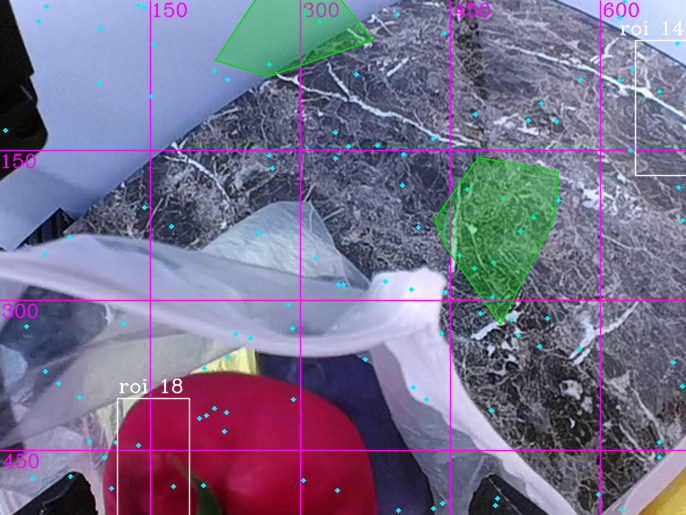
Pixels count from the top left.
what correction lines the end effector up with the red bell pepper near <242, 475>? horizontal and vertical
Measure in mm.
The offset is 10 millimetres left and 3 millimetres up.
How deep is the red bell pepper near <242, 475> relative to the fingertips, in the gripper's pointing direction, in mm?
Approximately 7 millimetres.
